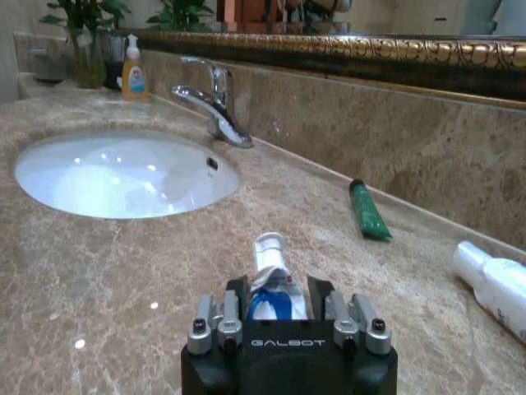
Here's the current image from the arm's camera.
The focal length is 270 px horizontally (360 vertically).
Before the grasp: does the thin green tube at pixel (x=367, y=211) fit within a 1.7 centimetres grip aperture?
Nope
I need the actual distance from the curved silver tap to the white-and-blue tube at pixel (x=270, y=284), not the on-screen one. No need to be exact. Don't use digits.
Forty-four centimetres
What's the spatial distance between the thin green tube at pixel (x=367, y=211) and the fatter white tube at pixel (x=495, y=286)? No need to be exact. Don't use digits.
Fourteen centimetres
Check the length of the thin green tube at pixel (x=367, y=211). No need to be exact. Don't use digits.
Nine centimetres
